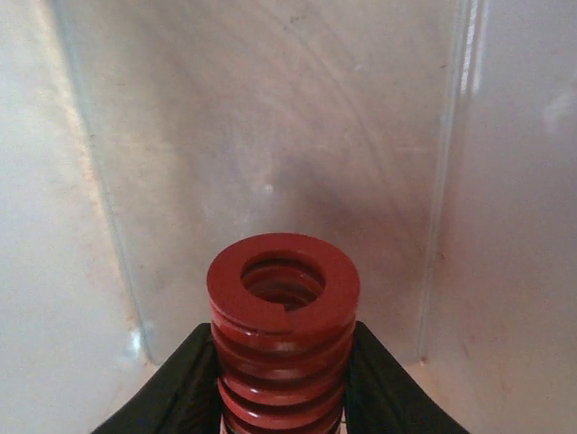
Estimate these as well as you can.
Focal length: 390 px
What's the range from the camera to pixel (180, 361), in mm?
~72 millimetres.
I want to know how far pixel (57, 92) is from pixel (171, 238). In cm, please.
~4.7 centimetres.
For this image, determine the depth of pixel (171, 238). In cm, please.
~10.9 centimetres.
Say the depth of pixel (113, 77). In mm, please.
~90 millimetres.
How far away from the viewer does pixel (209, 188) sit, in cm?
~10.2 centimetres.
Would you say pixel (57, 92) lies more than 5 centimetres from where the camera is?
Yes.
